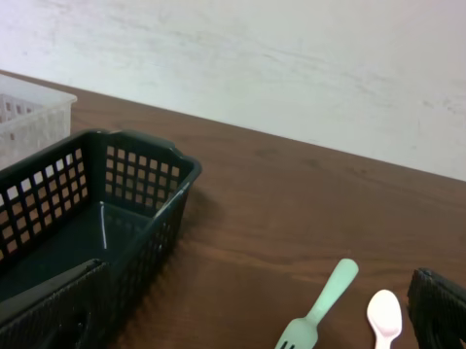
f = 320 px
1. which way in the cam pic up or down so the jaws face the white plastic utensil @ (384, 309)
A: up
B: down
B
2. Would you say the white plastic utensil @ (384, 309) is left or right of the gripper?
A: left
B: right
B
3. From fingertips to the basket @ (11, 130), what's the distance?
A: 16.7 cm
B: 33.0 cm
B
